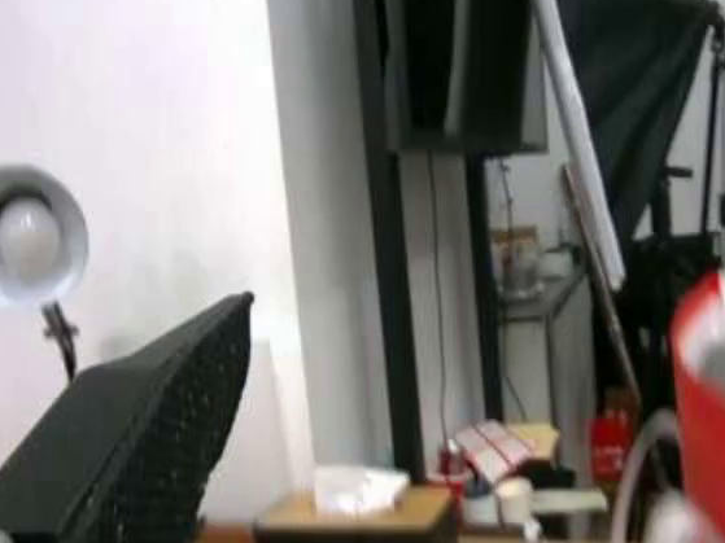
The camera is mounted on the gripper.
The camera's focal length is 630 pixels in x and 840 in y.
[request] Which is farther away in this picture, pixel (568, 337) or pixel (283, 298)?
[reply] pixel (568, 337)
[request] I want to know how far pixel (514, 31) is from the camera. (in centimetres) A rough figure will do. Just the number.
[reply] 132
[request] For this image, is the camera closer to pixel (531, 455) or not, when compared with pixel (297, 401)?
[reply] nope
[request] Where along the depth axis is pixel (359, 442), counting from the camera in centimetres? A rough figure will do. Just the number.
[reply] 105
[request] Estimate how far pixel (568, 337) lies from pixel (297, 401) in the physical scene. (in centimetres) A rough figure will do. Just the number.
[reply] 154
